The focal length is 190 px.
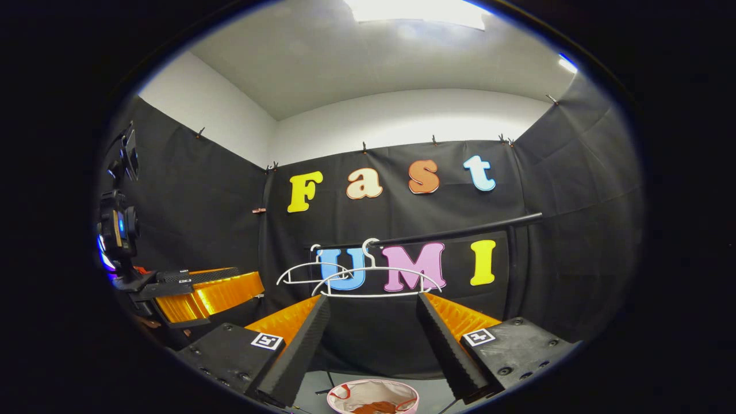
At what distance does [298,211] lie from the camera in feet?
3.903

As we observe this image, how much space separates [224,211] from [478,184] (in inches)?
63.95

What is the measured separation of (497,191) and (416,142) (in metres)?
0.705

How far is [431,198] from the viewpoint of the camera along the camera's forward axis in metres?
1.066

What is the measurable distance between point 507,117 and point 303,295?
2.985 meters

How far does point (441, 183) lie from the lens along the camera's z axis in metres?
1.082

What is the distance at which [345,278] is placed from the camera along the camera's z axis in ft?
3.276

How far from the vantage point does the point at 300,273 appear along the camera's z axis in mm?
1073

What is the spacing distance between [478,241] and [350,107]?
2.152 metres

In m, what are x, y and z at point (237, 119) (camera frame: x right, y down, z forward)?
(-1.495, -1.187, 1.420)

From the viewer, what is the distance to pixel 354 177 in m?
1.209

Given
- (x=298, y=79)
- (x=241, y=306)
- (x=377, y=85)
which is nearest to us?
(x=241, y=306)

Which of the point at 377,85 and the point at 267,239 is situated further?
the point at 377,85

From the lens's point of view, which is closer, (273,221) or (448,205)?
(448,205)

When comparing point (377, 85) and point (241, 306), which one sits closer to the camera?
point (241, 306)

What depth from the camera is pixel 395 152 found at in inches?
48.20

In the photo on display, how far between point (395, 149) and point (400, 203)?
471 mm

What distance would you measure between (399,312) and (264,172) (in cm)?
150.2

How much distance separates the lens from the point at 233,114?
133.6 cm

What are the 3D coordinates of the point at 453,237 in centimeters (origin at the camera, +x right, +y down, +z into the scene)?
(17.2, 6.1, 34.5)

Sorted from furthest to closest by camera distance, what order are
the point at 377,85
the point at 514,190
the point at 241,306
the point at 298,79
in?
1. the point at 377,85
2. the point at 298,79
3. the point at 514,190
4. the point at 241,306

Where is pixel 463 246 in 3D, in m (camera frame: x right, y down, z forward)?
(0.536, 0.229, 0.929)

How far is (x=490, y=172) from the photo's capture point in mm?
1036
